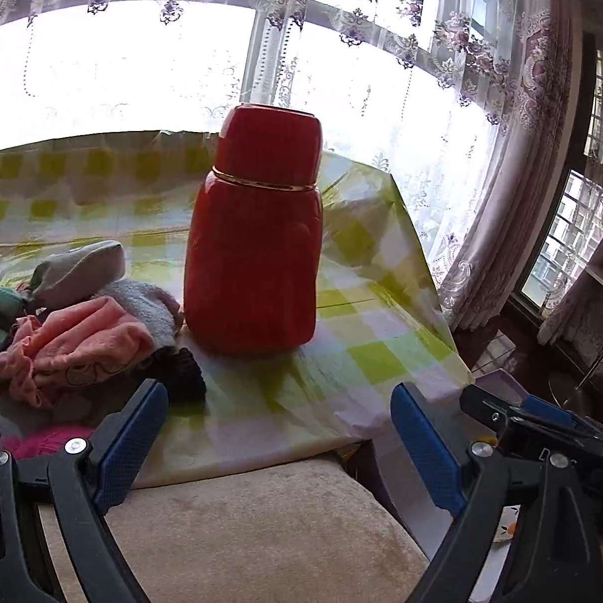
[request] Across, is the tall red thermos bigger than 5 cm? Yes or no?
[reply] yes
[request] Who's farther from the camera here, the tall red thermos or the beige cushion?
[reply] the tall red thermos
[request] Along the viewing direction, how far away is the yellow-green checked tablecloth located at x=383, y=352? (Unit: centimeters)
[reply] 34.5 cm
